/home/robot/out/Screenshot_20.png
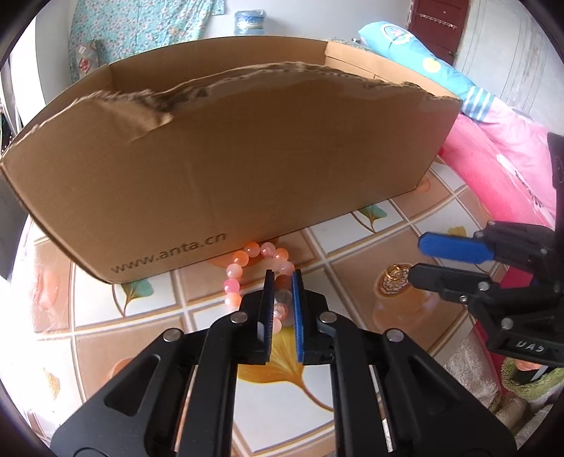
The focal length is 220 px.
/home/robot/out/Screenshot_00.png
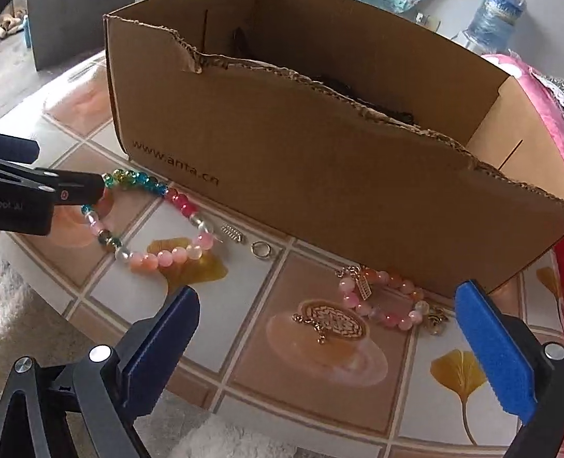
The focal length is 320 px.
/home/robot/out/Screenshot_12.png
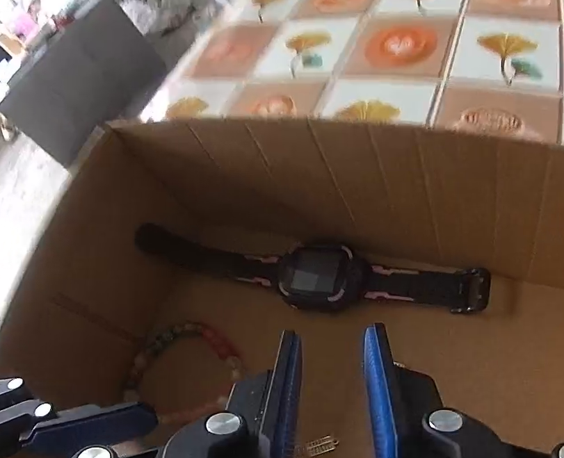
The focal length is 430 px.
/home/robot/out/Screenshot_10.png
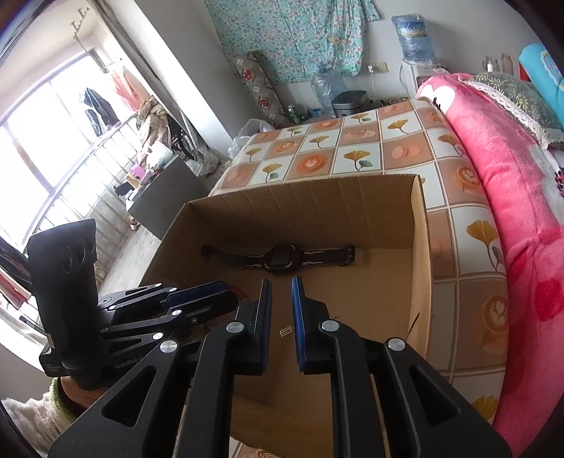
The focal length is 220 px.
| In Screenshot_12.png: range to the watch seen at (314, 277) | 24.7 cm |
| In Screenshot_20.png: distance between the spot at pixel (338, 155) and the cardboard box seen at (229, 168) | 5.7 cm |
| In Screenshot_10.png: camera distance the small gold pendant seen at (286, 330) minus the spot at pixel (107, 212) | -163.2 cm |
